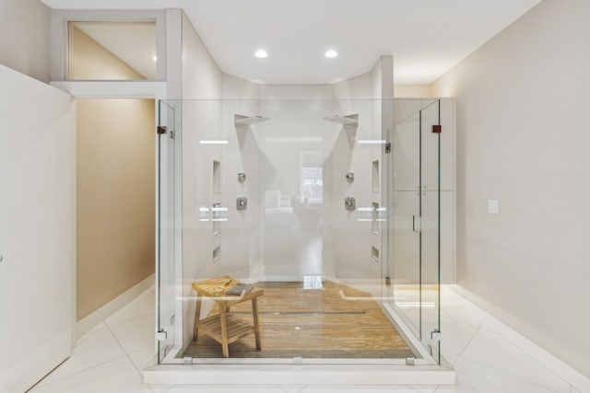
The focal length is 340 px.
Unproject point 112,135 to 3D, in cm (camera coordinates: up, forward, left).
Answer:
(60, 335, 179)

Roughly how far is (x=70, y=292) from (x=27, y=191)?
84cm

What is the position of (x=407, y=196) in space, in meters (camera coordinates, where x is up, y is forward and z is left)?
(0.00, 2.69, -0.89)

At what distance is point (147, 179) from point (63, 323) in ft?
6.89

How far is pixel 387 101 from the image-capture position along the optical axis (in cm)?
280

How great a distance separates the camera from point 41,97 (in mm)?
2182

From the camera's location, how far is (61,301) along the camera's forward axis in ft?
7.78

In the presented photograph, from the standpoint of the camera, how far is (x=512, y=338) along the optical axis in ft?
9.01

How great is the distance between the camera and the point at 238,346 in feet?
7.71

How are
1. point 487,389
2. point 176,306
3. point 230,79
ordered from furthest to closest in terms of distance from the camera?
1. point 230,79
2. point 176,306
3. point 487,389

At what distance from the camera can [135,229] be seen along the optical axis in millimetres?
3879

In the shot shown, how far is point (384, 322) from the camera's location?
2555 millimetres

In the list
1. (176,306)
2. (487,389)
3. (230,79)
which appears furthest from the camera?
(230,79)

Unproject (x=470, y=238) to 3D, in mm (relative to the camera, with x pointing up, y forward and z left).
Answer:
(-434, 3494, -1797)

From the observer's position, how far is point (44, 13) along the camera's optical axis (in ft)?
8.04

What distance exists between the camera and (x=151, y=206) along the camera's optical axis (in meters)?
4.30

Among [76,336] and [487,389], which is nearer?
[487,389]

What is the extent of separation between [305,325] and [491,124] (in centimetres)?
242

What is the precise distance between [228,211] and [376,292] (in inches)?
51.8

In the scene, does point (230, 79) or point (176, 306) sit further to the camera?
point (230, 79)

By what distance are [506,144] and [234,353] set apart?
272cm

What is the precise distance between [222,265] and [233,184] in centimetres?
60
